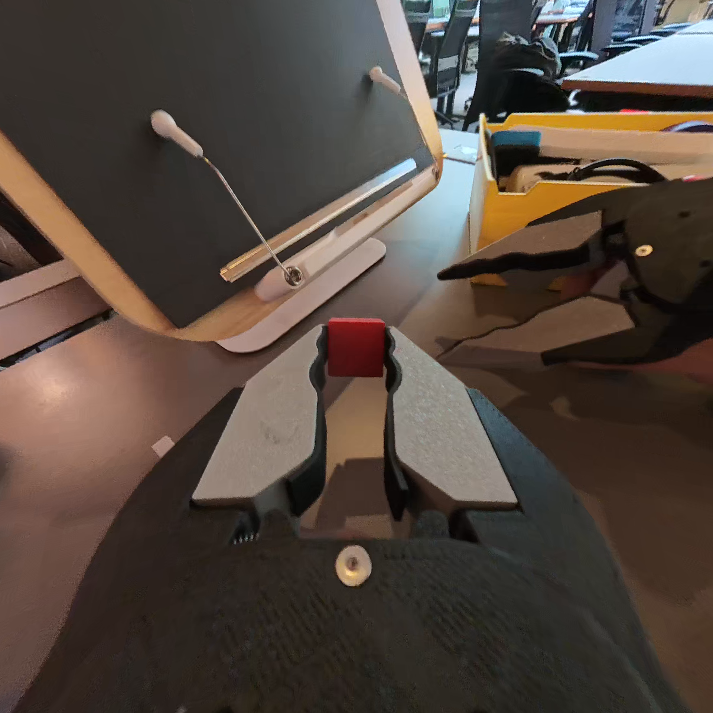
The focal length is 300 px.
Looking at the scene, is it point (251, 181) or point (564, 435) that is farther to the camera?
point (564, 435)

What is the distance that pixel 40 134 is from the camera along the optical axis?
11.7 cm

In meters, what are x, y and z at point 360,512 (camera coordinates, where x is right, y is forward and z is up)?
(0.002, 0.174, -0.090)

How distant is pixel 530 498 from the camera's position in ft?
0.21

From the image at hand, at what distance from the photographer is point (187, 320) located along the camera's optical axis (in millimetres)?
150

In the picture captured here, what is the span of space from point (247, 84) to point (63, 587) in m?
0.29

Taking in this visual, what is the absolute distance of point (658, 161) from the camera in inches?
11.94

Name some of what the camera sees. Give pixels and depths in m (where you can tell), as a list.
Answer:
- tilted dark board (216, 127): 0.159 m
- white base plate (332, 277)
- table (116, 405): 0.231 m
- yellow box (540, 204): 0.233 m
- red block (355, 346): 0.133 m

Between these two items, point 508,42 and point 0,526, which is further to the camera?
point 508,42

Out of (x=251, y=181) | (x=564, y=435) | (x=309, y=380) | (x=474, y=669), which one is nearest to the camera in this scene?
(x=474, y=669)

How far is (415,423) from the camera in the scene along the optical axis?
8.2 cm

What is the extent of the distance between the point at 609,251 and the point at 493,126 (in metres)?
0.29

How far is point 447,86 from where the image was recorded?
3145mm

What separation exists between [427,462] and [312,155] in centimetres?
21.1

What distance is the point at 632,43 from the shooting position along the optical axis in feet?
7.00

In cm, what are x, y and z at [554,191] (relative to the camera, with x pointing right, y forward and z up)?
(14.8, 22.3, 12.3)

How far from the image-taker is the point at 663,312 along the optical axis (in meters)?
0.14

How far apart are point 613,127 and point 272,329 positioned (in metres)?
0.44
